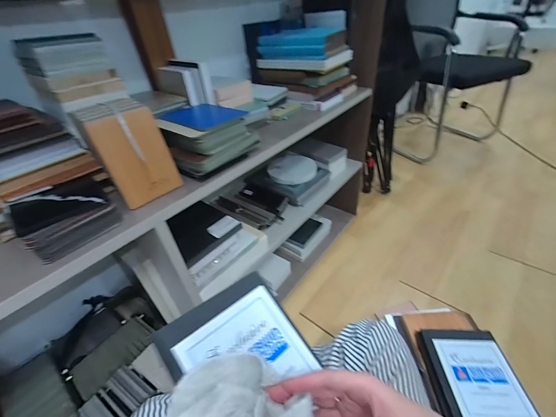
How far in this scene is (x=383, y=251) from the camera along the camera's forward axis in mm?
998

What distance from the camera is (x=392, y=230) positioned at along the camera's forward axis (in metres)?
1.029

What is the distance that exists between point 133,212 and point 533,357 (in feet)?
3.332

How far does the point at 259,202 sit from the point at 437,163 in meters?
1.147

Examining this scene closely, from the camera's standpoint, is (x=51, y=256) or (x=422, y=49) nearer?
(x=51, y=256)

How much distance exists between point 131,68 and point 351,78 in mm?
574

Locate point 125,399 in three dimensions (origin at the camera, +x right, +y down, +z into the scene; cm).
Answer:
(-30.7, 38.4, 52.4)

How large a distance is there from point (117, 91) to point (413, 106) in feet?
7.335

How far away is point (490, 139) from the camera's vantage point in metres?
1.532

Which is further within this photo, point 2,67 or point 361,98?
point 361,98

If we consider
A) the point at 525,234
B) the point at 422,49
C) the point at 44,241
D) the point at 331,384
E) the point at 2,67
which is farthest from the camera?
the point at 422,49

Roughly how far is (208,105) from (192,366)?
19.21 inches

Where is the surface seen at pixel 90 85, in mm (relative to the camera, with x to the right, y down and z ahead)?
(-296, -194, 410)

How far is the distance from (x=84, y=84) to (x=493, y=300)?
3.813 feet

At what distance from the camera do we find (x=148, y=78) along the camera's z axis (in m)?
0.603

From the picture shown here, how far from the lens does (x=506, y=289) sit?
0.830 meters

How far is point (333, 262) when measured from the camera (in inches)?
39.55

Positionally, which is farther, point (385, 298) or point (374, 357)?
point (385, 298)

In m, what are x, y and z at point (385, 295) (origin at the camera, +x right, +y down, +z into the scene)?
(0.359, 0.290, 0.868)

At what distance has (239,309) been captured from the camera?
1.114ft

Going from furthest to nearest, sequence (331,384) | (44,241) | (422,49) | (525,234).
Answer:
1. (422,49)
2. (525,234)
3. (44,241)
4. (331,384)

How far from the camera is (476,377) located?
1.739 feet

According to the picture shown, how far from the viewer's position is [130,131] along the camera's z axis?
36.6 cm
